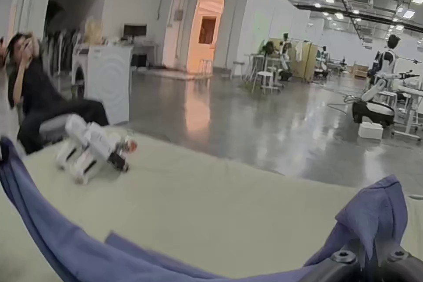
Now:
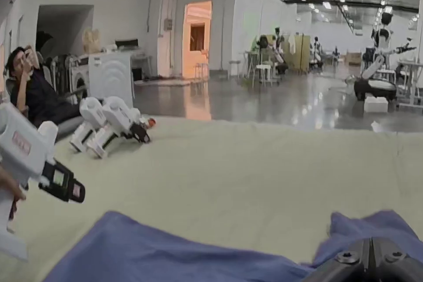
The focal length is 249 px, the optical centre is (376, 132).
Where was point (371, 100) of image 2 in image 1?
[367, 125]
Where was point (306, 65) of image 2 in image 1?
[310, 74]
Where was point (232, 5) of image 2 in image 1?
[244, 6]
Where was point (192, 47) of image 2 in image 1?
[201, 39]
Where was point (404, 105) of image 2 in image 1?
[399, 133]
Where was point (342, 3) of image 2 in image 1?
[355, 15]
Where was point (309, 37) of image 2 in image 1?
[317, 46]
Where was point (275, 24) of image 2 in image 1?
[284, 29]
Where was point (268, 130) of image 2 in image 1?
[241, 175]
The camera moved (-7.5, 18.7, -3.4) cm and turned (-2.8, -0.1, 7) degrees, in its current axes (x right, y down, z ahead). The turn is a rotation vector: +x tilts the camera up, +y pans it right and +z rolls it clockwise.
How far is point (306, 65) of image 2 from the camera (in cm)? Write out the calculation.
Same point in image 1: (310, 74)
Lens distortion: small
Without the rotation = (310, 74) rotated by (2.8, 0.1, -7) degrees = (302, 70)
Disparity in y = 70 - 65 = 5 px, too small to triangulate
Depth ≈ 658.4 cm
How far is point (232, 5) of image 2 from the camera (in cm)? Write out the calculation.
Same point in image 1: (244, 6)
Lens distortion: too large to triangulate
Depth ≈ 549.9 cm
